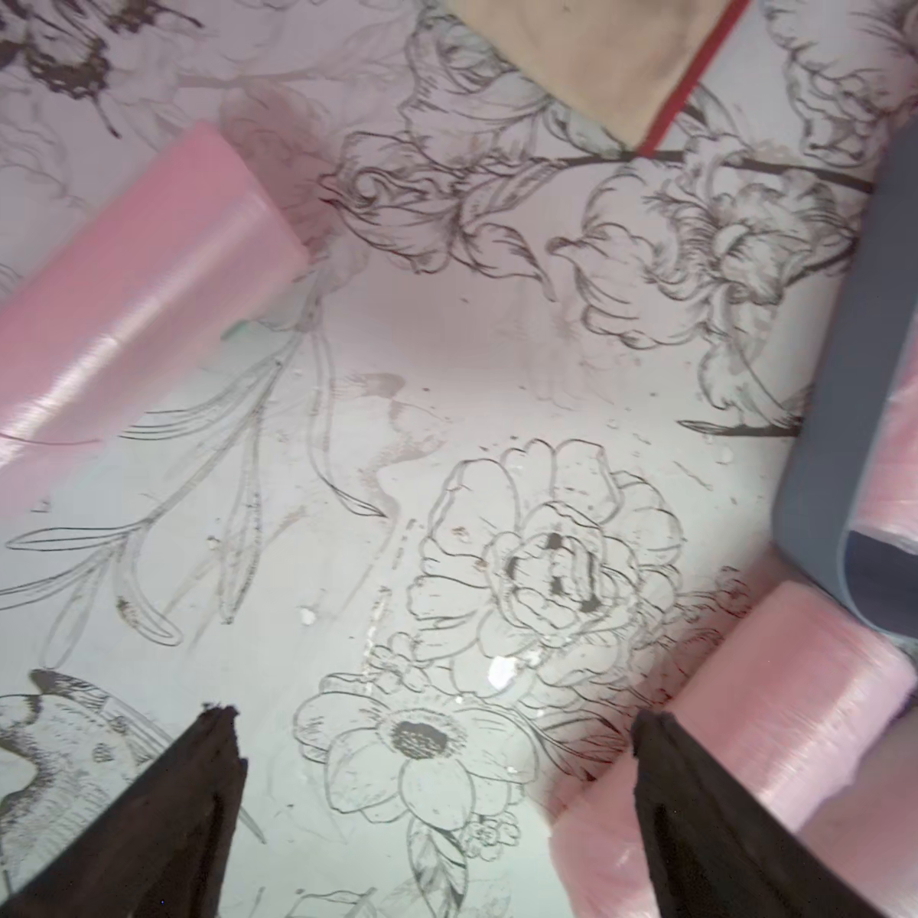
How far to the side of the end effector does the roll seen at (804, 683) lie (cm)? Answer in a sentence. It comes to 12.0 cm right.
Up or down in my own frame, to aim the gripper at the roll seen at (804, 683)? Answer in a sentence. Go down.
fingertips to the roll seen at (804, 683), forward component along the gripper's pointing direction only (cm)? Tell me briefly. Still 5.7 cm.
